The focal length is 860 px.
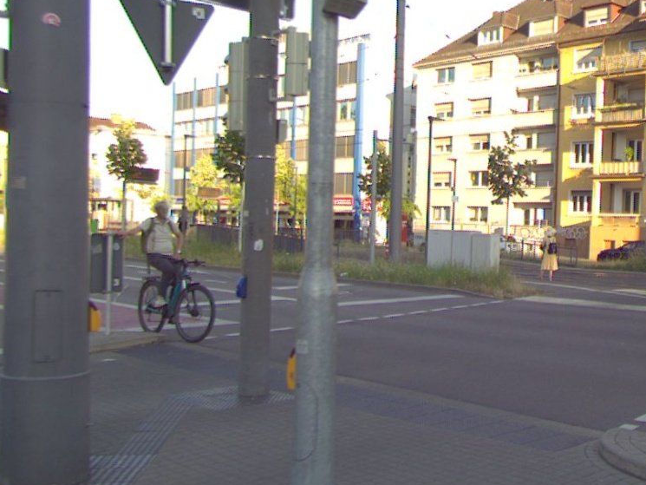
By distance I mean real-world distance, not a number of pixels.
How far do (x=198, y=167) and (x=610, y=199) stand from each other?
29615mm

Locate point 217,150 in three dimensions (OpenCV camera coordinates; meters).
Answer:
(-3.69, -3.22, 32.31)

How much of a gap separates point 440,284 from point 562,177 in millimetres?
43014

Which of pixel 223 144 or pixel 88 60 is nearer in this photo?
pixel 88 60

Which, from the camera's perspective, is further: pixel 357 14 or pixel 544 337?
pixel 544 337

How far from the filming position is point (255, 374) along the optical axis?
7.97 metres

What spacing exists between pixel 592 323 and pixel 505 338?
8.31 feet

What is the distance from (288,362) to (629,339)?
497cm

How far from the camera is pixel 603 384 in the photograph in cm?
816

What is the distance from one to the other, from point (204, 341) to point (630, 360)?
538 cm

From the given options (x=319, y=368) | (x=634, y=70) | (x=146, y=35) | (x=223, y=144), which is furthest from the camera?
(x=634, y=70)

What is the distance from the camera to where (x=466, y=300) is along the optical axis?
17.2 metres

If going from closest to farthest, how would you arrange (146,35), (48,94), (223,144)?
1. (48,94)
2. (146,35)
3. (223,144)

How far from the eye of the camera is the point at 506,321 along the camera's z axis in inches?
539

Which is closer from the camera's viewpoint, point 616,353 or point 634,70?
point 616,353

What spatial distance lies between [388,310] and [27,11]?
1102 cm

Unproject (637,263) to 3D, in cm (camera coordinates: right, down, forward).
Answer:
(1311, 83, 3432)

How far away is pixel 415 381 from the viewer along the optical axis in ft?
27.5

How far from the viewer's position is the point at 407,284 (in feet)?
67.9

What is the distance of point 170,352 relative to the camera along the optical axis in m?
10.6

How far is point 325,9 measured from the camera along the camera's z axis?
3285 mm

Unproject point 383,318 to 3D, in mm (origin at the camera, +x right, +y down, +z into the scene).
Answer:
(1020, 1204, 14149)

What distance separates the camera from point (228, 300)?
680 inches
